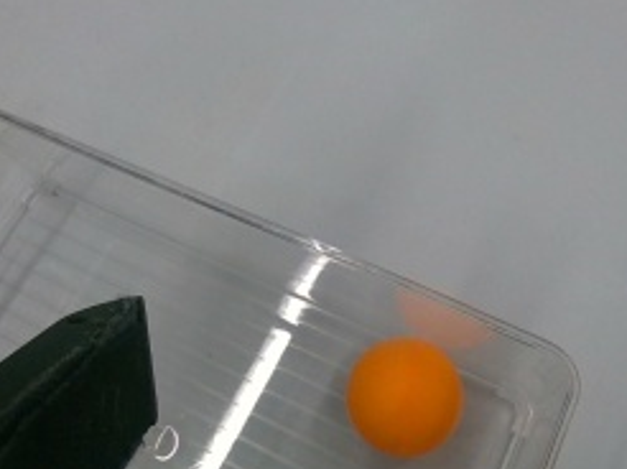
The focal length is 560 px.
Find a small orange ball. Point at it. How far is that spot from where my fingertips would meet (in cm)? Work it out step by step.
Where the fingertips would meet: at (421, 317), depth ≈ 11.4 cm
Small orange ball: at (406, 393), depth ≈ 18.0 cm
Forward = object depth - fingertip depth = 18.0 - 11.4 = 6.6 cm
Right of the fingertips ≈ 0.1 cm
Down from the fingertips ≈ 2.9 cm
Straight-line distance = √(forward² + right² + down²) = √(6.6² + 0.1² + 2.9²) = 7.2 cm
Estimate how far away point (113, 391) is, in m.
0.073
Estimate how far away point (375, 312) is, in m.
0.236
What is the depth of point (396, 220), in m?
0.248
